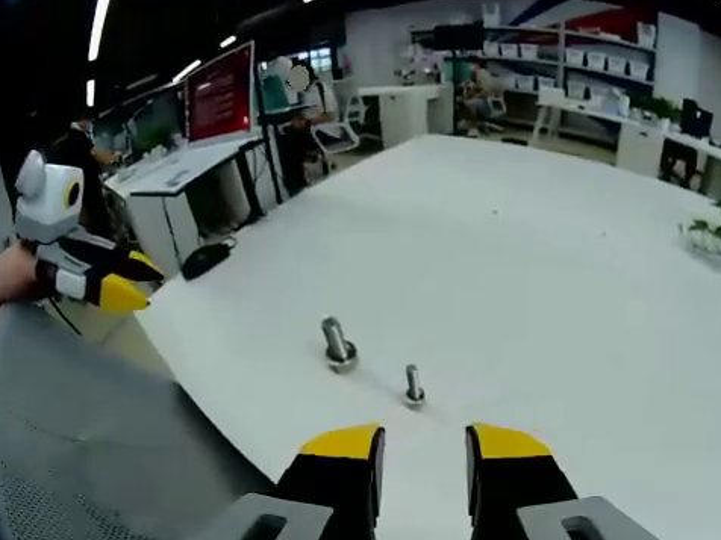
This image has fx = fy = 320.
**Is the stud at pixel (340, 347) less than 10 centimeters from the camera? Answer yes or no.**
No.

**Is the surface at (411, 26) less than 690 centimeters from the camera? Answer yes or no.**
Yes.

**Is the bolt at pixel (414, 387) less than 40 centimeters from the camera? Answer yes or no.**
Yes.

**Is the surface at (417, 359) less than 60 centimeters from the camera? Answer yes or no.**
Yes.

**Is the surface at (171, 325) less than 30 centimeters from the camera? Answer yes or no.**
No.

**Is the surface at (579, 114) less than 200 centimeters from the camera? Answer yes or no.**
No.

